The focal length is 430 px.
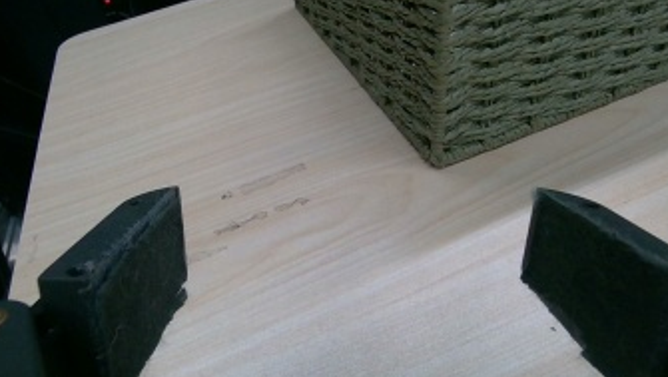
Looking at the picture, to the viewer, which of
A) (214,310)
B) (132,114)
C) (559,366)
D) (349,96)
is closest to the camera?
(559,366)

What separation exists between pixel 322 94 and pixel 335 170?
0.255ft

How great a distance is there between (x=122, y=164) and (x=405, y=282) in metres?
0.199

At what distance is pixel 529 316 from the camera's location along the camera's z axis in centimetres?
17.7

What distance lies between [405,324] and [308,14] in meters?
0.288

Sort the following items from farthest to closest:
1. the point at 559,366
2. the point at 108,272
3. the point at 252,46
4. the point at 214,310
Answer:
the point at 252,46 > the point at 214,310 > the point at 559,366 > the point at 108,272

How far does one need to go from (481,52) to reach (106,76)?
1.033ft

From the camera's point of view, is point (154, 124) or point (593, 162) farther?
point (154, 124)

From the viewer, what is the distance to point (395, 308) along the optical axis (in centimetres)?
18.7

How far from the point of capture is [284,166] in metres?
0.257

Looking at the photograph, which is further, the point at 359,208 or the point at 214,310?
the point at 359,208

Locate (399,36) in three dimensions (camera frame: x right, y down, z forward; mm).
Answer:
(33, -77, 221)

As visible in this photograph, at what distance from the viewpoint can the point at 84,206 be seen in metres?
0.257

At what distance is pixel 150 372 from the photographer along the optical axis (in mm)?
180

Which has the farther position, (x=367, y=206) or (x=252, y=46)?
(x=252, y=46)

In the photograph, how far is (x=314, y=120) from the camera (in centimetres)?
28.4

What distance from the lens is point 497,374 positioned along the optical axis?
6.41 inches

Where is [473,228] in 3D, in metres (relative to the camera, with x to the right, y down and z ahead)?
(0.066, 0.019, 0.209)

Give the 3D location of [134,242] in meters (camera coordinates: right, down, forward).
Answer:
(-0.035, 0.009, 0.075)

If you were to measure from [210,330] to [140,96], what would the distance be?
0.222 meters

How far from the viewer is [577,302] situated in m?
0.087

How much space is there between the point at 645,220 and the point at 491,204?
0.215 ft

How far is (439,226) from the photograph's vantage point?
21.3 cm
